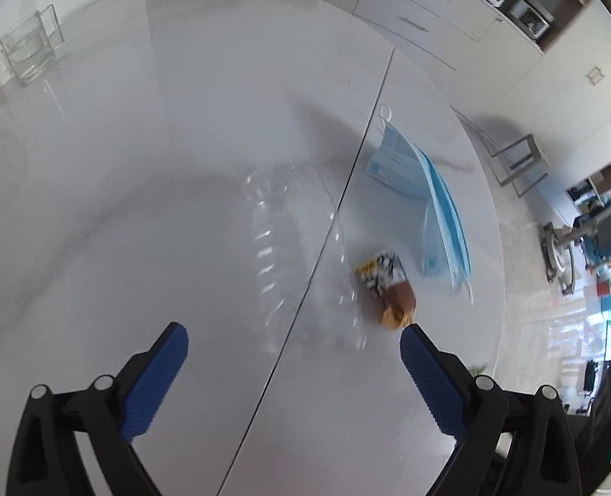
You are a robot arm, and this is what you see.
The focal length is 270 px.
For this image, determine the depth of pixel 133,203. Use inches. 7.5
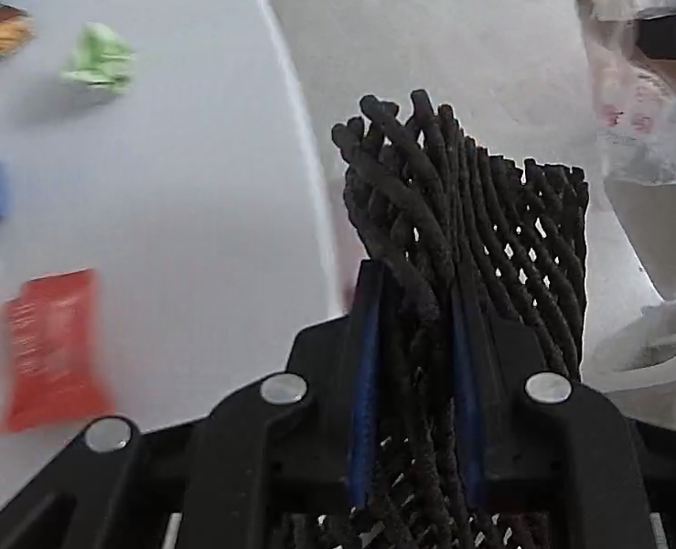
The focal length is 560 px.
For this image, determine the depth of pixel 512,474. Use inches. 2.8
